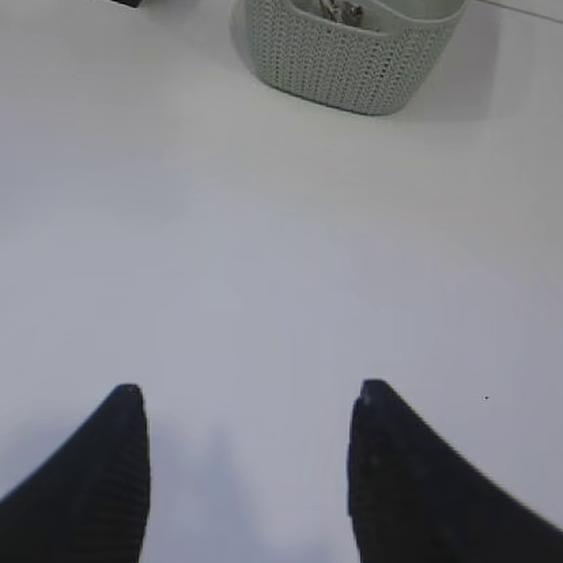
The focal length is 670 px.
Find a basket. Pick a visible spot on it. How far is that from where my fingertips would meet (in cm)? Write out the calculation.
Where the fingertips would meet: at (246, 401), depth ≈ 12.1 cm
Basket: at (366, 68), depth ≈ 45.3 cm
Forward = object depth − fingertip depth = 45.3 − 12.1 = 33.2 cm
Right of the fingertips ≈ 7.8 cm
Down from the fingertips ≈ -15.6 cm
Distance = √(forward² + right² + down²) = √(33.2² + 7.8² + (-15.6)²) = 37.5 cm
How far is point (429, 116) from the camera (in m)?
0.50
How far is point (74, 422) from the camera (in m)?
0.34
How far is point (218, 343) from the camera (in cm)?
37.0
